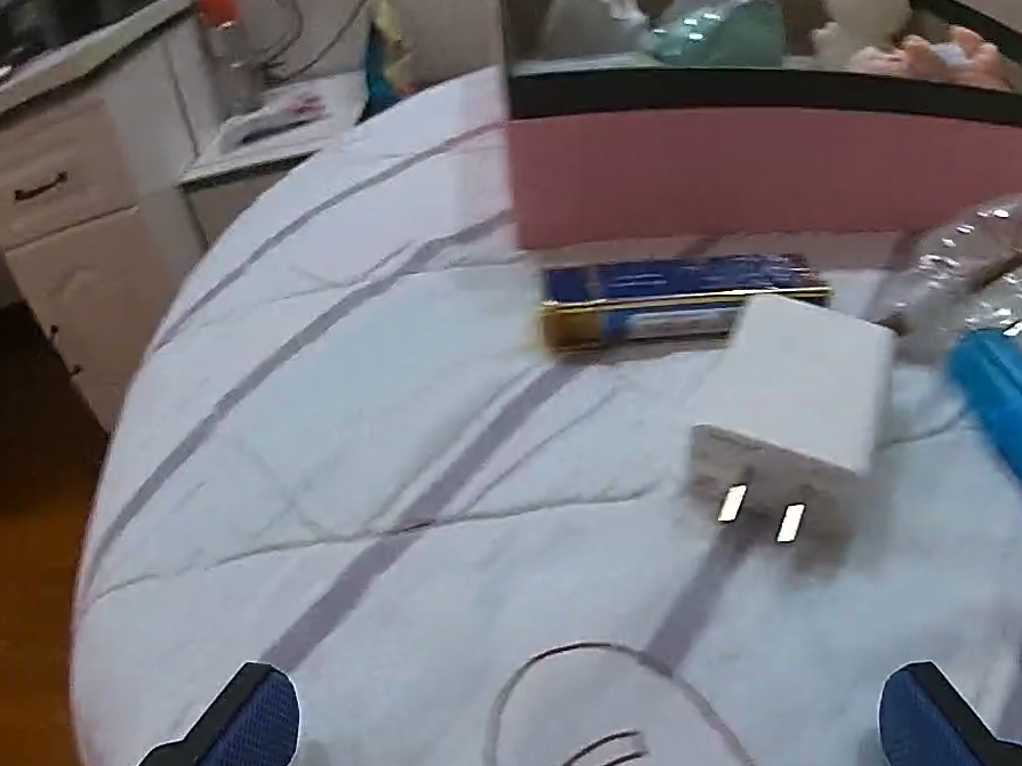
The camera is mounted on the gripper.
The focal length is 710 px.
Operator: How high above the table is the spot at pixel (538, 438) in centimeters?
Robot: 0.0
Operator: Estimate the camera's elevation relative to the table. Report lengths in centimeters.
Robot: 11.6
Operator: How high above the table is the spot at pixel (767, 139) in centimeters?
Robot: 3.1
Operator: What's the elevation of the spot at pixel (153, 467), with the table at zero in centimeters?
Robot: 0.0
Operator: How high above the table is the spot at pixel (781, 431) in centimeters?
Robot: 1.7
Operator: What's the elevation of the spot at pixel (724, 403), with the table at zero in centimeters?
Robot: 1.7
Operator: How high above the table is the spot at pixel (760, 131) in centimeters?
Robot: 3.3
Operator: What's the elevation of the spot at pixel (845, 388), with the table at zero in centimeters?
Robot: 1.7
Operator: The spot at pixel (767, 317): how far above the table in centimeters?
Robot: 1.8
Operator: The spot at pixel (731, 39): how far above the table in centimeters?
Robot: 3.7
